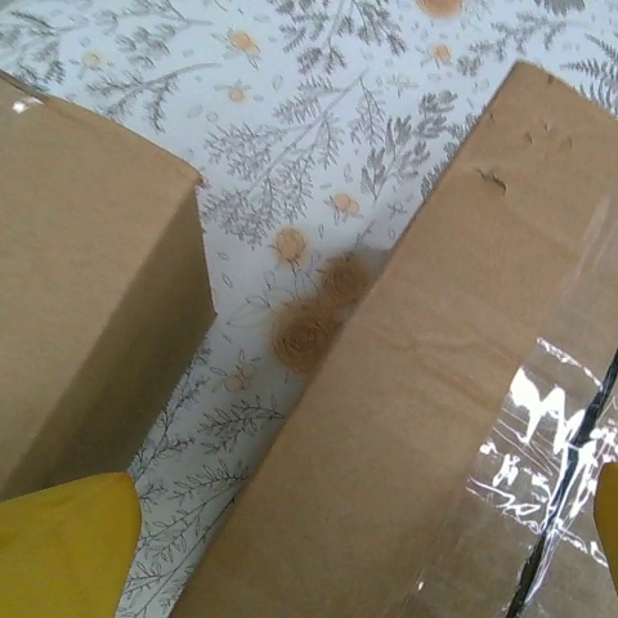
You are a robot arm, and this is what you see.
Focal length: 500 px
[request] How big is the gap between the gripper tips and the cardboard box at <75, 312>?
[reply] 3 inches in a straight line.
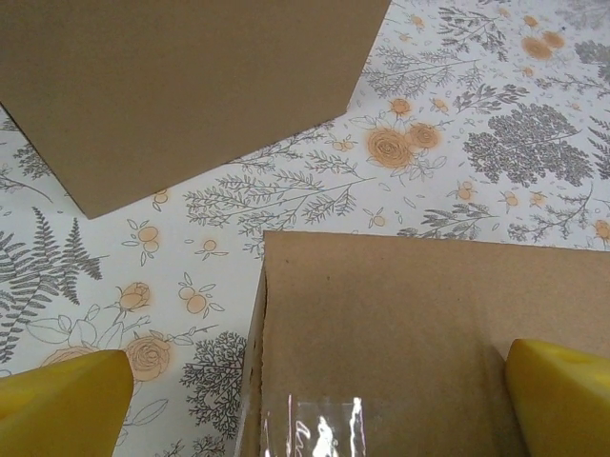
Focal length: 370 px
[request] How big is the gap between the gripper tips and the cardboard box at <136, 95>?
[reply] 7 inches in a straight line.
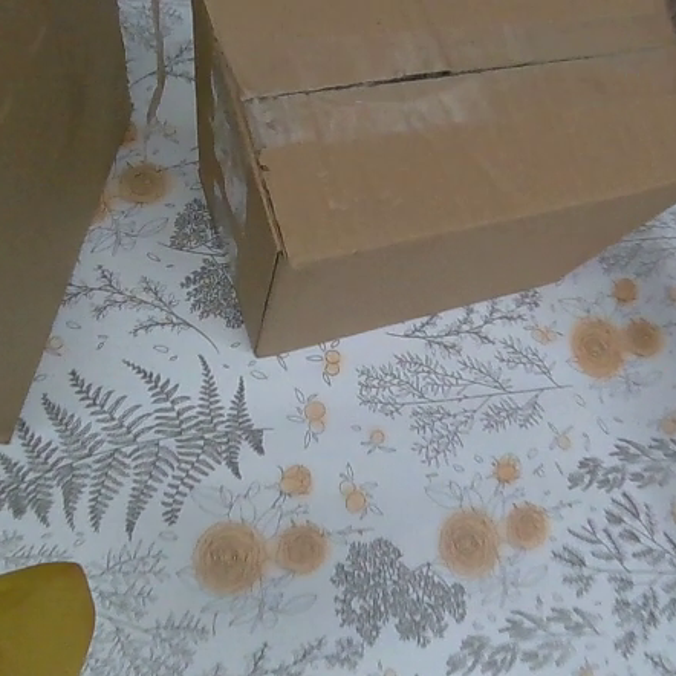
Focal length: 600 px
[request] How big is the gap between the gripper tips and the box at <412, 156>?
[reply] 8 inches in a straight line.
